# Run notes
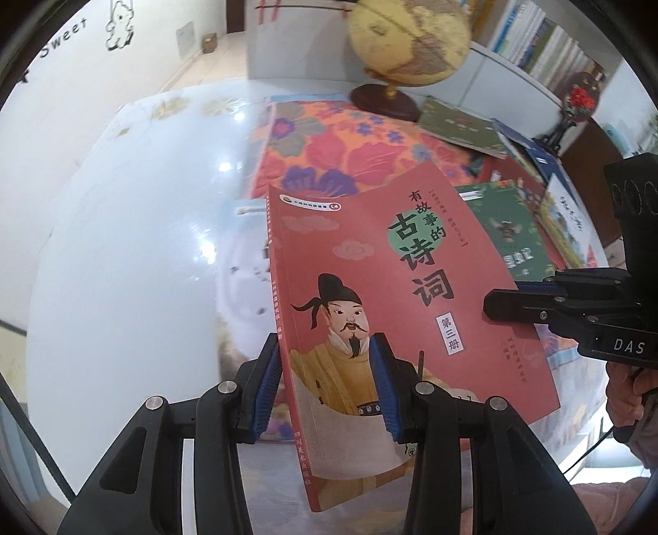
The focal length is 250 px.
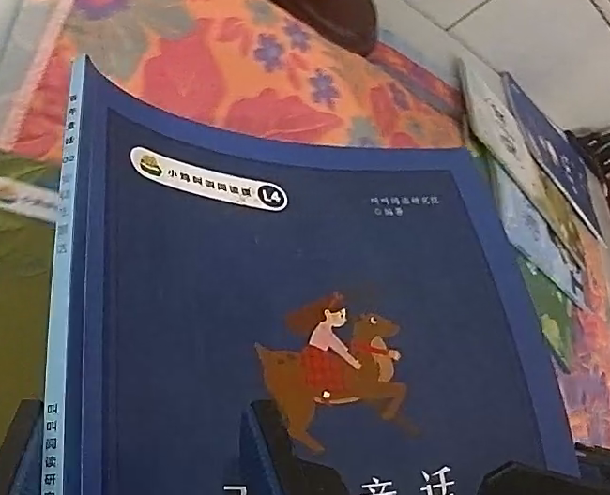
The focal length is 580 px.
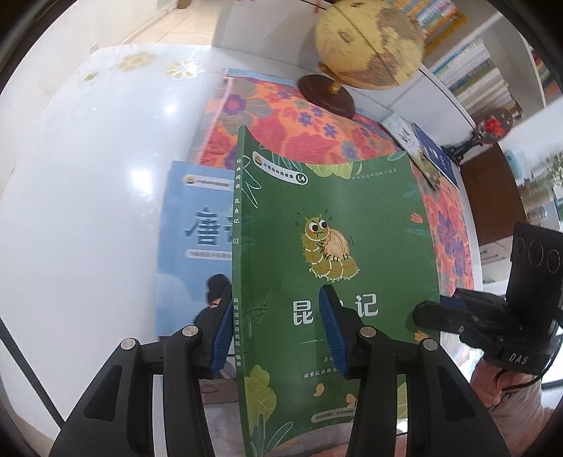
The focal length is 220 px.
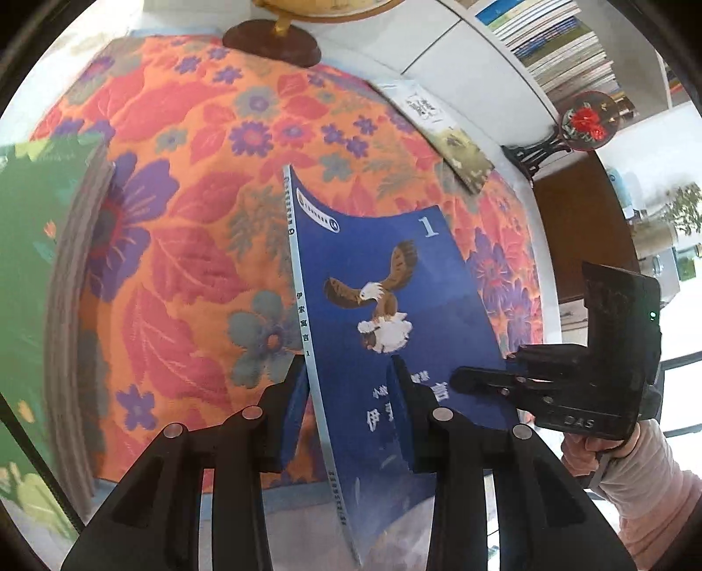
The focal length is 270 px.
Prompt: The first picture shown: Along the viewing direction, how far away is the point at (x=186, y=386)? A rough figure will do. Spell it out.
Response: eighteen centimetres

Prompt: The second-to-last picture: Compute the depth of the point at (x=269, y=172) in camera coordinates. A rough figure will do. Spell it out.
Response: fifteen centimetres

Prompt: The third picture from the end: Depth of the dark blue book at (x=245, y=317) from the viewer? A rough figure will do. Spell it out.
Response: fifteen centimetres

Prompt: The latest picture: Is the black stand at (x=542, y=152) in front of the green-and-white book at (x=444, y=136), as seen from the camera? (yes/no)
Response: no

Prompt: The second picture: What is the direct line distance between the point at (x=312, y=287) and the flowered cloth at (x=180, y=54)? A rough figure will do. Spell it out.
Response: twenty centimetres

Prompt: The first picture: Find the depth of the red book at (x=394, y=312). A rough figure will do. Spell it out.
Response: sixteen centimetres

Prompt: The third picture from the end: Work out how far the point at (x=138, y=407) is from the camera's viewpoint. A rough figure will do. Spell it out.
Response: twelve centimetres

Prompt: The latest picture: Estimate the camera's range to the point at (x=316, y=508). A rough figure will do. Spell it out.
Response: fifteen centimetres

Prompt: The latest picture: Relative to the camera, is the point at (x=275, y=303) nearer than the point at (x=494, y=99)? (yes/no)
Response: yes

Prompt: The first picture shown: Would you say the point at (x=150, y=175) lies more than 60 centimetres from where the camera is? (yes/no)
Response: no

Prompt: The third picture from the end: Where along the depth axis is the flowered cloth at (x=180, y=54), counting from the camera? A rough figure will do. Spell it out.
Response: thirty-one centimetres

